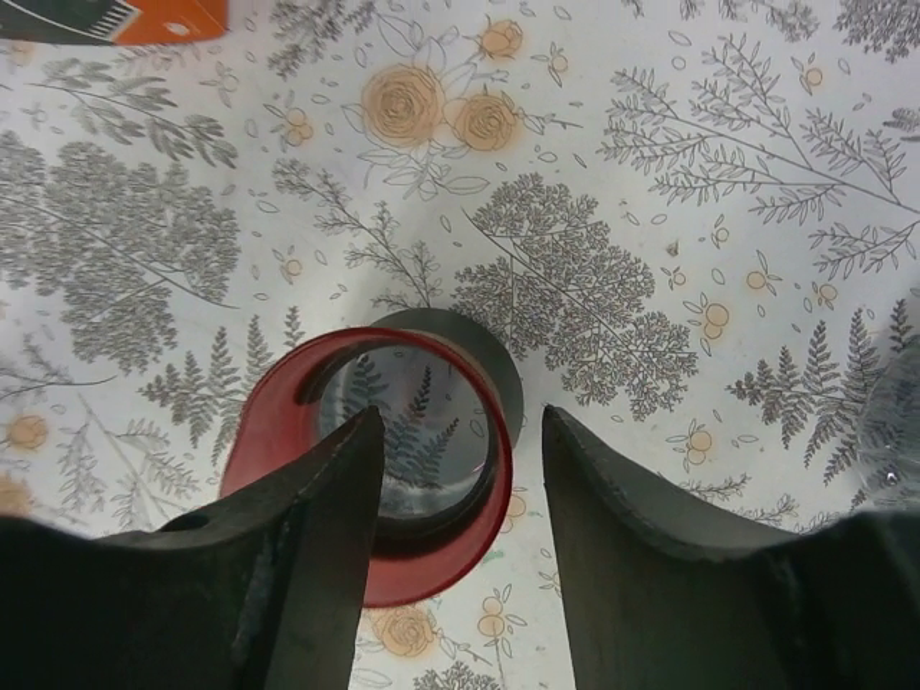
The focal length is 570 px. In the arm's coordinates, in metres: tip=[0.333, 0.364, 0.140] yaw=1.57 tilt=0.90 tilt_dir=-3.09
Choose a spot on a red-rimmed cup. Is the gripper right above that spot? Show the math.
Red-rimmed cup: pixel (442, 381)
Spot straight below the gripper: (481, 399)
Error right in the picture ≈ -0.019 m
Error up in the picture ≈ 0.009 m
Picture right, in the arm's axes = (cos(yaw), sin(yaw)) = (cos(1.57), sin(1.57)) = (0.001, 1.000)
Picture up, in the arm's axes = (-sin(yaw), cos(yaw)) = (-1.000, 0.001)
Move = error right × picture right + error up × picture up = -0.019 × (0.001, 1.000) + 0.009 × (-1.000, 0.001) = (-0.009, -0.019) m
New position = tip + move = (0.333, 0.364) + (-0.009, -0.019) = (0.324, 0.345) m
Distance to move = √((-0.009)² + (-0.019)²) = 0.021 m
Lined up (within 0.02 m)? 0.021 ≥ 0.02, so no
